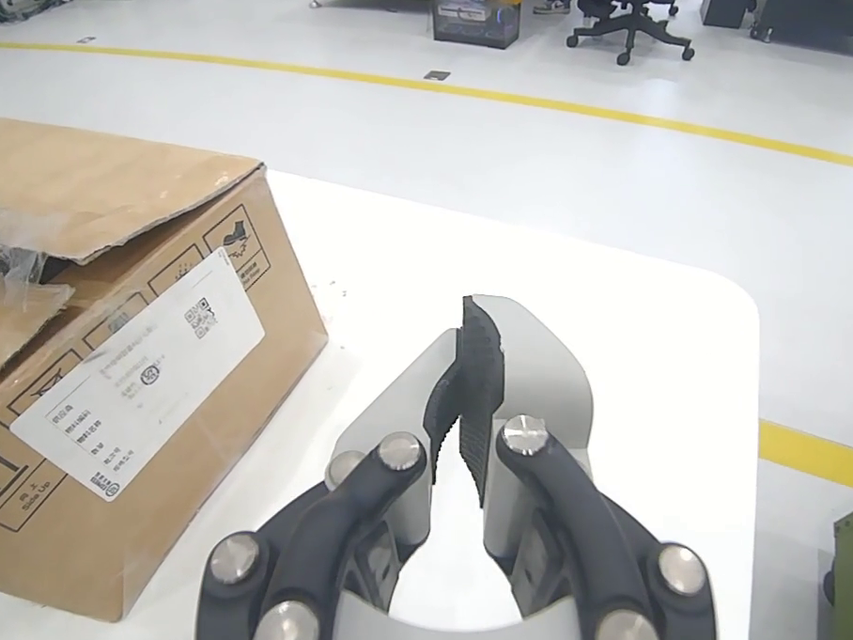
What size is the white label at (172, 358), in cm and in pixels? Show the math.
True span ~ 12.9 cm
Edges: (58, 465), (244, 291)
Span in pixels = sqrt((244 - 58)**2 + (465 - 291)**2) = 255 px
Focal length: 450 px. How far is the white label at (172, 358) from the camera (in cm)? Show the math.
Distance = focal length * true span / span in pixels = 450 * 12.9 / 255 = 22.8 cm
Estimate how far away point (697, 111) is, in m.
1.966
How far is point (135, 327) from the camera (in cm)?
22.2
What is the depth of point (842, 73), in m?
2.265
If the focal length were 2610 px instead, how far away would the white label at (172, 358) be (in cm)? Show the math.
Distance = focal length * true span / span in pixels = 2610 * 12.9 / 255 = 132.0 cm
